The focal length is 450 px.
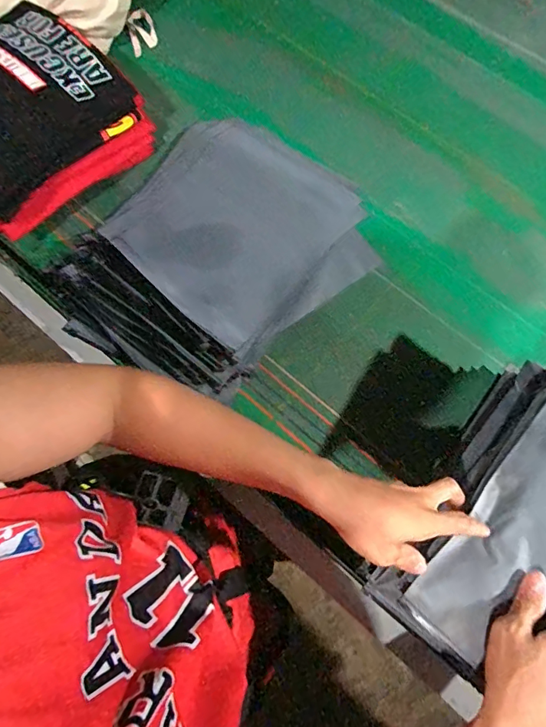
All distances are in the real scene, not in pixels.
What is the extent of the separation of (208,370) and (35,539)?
38.1 cm

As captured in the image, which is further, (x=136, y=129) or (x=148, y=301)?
(x=136, y=129)

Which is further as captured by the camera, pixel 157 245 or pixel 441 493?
pixel 157 245

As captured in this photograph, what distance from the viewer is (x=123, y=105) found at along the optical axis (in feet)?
2.15

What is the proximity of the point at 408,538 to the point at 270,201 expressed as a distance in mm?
555

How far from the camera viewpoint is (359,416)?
64.0 centimetres

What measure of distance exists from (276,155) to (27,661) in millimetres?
723

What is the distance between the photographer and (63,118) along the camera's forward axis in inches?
25.22

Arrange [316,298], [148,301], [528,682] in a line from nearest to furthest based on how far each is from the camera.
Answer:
[528,682] < [148,301] < [316,298]

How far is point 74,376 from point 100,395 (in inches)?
0.98

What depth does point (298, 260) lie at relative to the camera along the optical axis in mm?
705

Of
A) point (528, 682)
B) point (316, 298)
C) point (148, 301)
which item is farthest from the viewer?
point (316, 298)

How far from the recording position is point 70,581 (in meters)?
0.28

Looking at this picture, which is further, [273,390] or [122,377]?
[273,390]

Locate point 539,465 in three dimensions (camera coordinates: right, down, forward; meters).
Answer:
(0.253, 0.097, 0.431)

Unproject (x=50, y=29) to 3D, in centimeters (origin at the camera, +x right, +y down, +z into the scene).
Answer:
(-30.7, -46.1, 62.5)

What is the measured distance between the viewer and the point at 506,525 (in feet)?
1.40

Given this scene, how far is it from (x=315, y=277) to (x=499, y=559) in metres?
0.45

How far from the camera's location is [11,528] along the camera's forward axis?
0.25 m

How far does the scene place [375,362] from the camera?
65.6 cm

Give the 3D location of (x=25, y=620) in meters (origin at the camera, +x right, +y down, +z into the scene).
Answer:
(-0.130, 0.135, 0.237)

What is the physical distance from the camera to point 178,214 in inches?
28.75

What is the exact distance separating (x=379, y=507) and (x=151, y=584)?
222 millimetres
